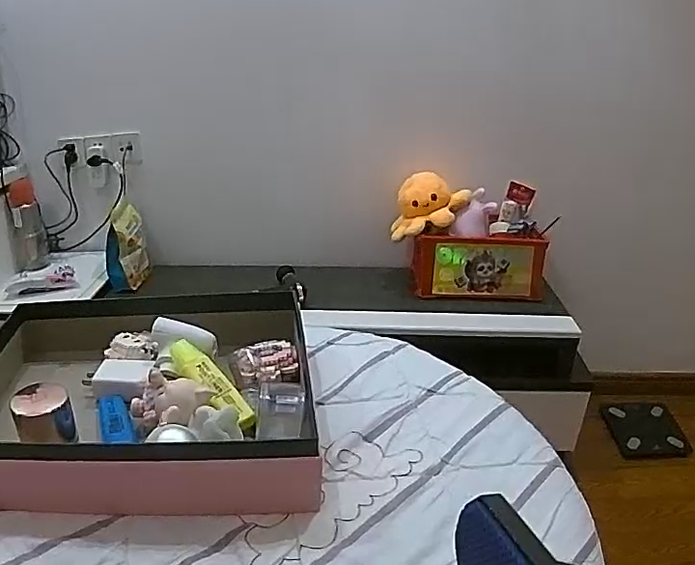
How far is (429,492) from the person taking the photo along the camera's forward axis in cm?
38.7

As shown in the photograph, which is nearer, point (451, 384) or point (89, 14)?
point (451, 384)

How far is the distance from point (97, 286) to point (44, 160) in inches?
17.22

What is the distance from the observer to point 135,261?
4.880 ft

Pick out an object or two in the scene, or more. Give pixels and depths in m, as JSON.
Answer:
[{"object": "yellow highlighter", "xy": [209, 379], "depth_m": 0.437}, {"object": "scale", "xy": [646, 417], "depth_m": 1.649}, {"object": "blue case", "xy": [116, 417], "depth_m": 0.423}, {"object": "rose metal tin", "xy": [42, 409], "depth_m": 0.372}, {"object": "pink box", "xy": [118, 483], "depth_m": 0.340}, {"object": "low dark cabinet", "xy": [458, 326], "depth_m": 1.314}]

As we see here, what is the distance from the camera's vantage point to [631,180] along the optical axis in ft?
5.093

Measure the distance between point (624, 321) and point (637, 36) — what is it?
0.823 m

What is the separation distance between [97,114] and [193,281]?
0.535m

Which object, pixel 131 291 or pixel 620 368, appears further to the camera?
pixel 620 368

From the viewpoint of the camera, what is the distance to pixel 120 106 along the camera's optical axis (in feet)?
4.828

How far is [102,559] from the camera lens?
12.26 inches

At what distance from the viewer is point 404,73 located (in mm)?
1461

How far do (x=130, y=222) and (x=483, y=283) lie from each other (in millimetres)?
901

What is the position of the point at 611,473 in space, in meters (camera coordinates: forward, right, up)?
(1.434, 0.733, -0.479)

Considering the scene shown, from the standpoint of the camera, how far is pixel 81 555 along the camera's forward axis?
0.311 metres

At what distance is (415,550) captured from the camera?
33.7 cm

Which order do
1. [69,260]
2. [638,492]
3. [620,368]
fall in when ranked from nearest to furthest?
1. [638,492]
2. [69,260]
3. [620,368]

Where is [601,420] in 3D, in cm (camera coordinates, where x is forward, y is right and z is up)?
(165.5, 78.7, -38.8)
